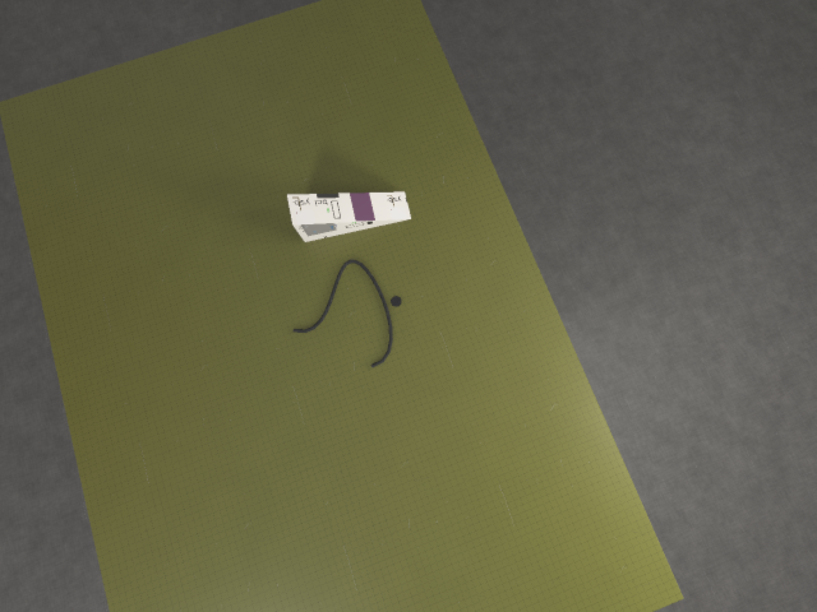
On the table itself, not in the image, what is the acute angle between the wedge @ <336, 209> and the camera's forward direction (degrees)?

78

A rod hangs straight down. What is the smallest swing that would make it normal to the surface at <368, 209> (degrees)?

23

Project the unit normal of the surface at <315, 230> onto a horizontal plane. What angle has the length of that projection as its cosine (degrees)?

1

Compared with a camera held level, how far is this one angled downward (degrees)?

79

